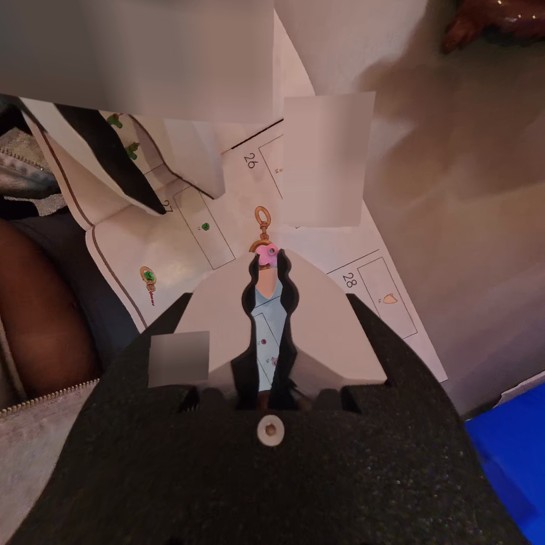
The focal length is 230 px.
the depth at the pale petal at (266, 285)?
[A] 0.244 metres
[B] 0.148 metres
[B] 0.148 metres

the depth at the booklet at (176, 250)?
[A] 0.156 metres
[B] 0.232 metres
[A] 0.156 metres

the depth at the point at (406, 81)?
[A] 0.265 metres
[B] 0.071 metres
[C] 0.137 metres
[C] 0.137 metres

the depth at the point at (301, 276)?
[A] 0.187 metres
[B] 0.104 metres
[B] 0.104 metres

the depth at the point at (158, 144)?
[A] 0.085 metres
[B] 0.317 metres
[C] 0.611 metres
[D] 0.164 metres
[A] 0.085 metres

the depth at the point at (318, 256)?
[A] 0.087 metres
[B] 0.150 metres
[B] 0.150 metres

